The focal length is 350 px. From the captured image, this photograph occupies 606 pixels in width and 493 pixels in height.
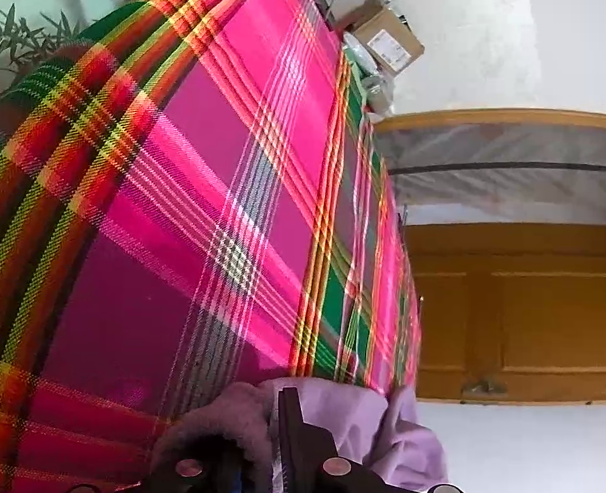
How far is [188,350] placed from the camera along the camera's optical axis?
100 mm

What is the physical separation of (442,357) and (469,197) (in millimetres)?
908

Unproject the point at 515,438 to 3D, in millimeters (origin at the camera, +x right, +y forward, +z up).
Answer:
(975, 1183, -783)

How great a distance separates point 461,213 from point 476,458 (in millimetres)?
1290

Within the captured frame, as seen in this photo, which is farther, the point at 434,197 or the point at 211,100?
the point at 434,197

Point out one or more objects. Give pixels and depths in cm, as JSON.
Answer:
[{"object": "wooden door", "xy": [550, 314], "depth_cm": 130.1}]

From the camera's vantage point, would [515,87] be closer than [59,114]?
No

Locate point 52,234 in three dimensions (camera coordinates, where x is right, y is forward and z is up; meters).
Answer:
(-0.054, 0.063, 0.005)

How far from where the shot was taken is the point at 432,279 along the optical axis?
5.546 feet

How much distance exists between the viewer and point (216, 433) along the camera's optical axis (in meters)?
0.084

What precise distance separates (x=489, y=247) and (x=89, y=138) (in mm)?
1945

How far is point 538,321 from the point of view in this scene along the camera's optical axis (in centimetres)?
130.2

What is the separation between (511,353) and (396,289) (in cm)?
116.9

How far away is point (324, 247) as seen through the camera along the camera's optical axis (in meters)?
0.215

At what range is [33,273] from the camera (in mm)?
58

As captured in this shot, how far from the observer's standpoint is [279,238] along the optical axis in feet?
0.529

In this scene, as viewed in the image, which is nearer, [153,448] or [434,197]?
[153,448]

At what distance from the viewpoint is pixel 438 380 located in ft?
4.222
